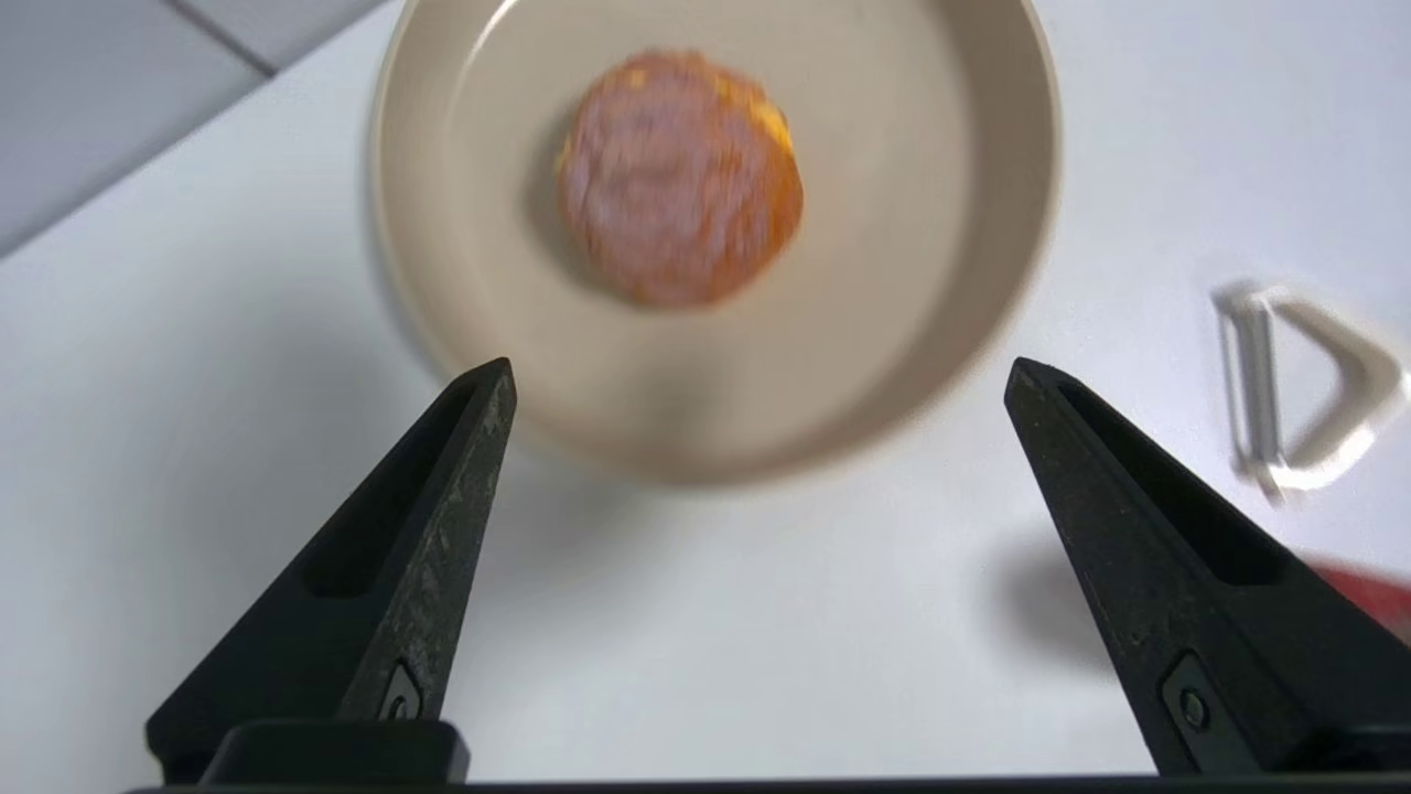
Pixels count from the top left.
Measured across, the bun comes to 7 centimetres.
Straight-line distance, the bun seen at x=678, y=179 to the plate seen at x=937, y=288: 10 centimetres.
